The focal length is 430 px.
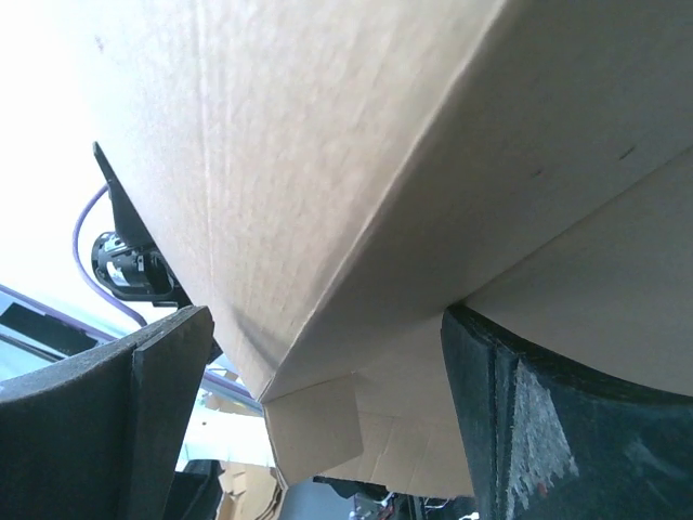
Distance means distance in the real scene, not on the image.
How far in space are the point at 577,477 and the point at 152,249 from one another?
0.317 m

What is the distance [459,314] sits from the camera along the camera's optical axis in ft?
0.427

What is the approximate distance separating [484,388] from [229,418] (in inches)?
21.65

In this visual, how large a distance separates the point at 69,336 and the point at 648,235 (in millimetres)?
1055

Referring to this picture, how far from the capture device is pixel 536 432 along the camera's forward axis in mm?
79

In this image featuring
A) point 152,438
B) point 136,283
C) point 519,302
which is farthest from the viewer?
point 136,283

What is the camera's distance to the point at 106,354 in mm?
92

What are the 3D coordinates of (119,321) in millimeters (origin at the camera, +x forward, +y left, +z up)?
(862, 464, -116)

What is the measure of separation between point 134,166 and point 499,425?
0.633 ft

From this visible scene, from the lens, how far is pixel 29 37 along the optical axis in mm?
635

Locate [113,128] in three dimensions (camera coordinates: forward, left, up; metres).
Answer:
(0.202, 0.112, 0.065)

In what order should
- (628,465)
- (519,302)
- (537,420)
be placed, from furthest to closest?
1. (519,302)
2. (537,420)
3. (628,465)

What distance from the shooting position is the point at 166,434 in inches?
4.50

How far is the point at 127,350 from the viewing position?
0.319 feet

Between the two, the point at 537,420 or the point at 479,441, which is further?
the point at 479,441

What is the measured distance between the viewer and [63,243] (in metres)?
0.784

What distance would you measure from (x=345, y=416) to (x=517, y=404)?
0.409 feet

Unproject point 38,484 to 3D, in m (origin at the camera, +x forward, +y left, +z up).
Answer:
(0.068, 0.050, -0.036)

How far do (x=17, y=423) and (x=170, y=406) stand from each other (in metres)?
0.056

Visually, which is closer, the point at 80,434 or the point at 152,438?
the point at 80,434

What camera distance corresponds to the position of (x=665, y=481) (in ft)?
0.167

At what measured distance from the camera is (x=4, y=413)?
61 millimetres

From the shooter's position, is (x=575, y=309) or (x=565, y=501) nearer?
(x=565, y=501)
